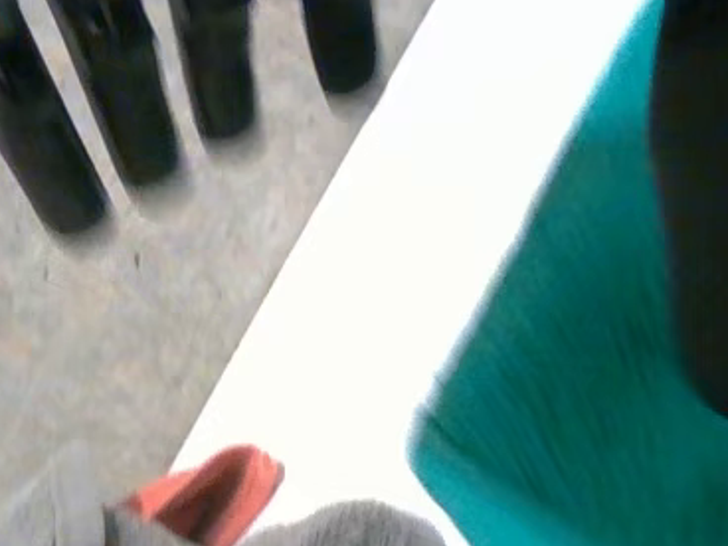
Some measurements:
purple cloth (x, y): No purple cloth in this image
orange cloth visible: Yes
